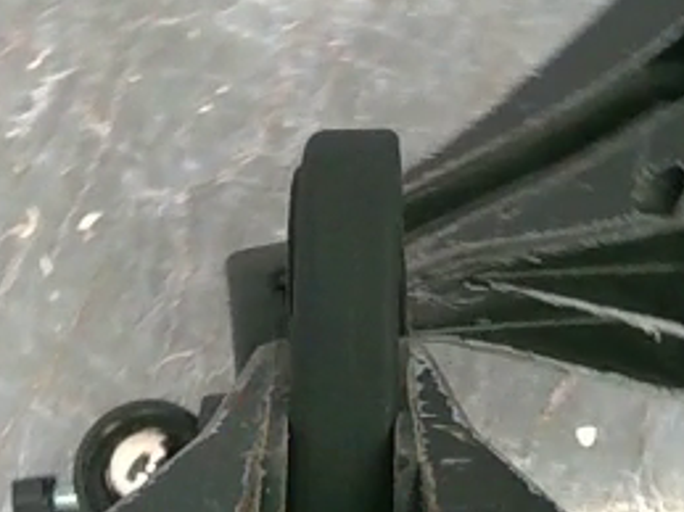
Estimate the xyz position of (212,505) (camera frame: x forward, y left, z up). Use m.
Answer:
(0.090, 0.011, -0.022)

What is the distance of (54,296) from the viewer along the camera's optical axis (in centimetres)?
39.4

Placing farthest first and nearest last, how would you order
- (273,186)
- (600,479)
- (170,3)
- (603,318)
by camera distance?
(170,3) → (273,186) → (600,479) → (603,318)

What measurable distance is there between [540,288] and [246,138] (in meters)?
0.243

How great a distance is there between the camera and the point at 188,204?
403mm

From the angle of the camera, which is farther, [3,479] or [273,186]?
[273,186]

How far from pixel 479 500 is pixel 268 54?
350 millimetres

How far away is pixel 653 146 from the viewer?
6.13 inches

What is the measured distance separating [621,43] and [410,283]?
0.056 metres

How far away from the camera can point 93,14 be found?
0.432m

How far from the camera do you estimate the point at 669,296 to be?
0.186 metres

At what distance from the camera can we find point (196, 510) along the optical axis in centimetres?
8.9

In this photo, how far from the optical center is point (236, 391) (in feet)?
0.414

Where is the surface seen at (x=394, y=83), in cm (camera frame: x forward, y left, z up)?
(41.6, -2.1, 7.0)

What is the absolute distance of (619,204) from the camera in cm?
15.9

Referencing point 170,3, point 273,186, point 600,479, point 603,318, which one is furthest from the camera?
point 170,3

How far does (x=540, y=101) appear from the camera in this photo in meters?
0.177

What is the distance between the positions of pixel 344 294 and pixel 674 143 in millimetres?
65

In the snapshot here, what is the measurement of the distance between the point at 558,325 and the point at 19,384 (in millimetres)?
244

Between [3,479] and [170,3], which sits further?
[170,3]

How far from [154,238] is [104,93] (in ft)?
0.221

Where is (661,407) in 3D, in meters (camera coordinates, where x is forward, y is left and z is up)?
(0.370, -0.115, -0.054)
